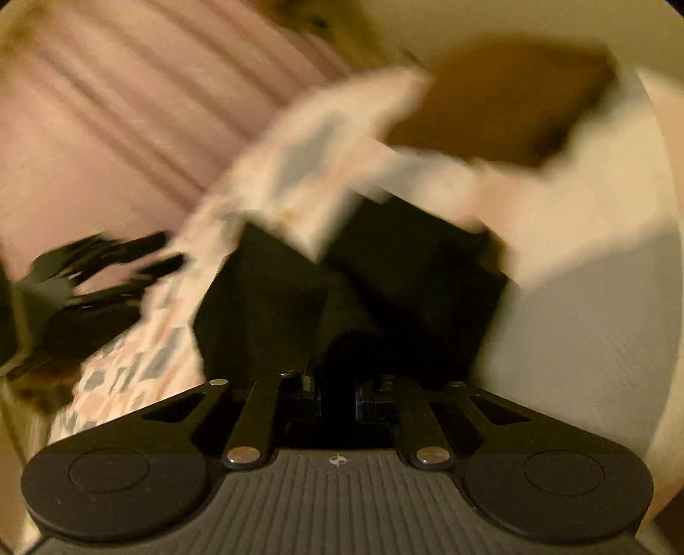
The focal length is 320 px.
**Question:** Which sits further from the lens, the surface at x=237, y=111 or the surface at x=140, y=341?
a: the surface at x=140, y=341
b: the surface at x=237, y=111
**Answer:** b: the surface at x=237, y=111

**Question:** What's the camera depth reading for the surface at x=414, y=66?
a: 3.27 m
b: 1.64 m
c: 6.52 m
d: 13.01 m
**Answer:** b: 1.64 m

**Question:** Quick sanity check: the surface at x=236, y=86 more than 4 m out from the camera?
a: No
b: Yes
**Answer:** a: No

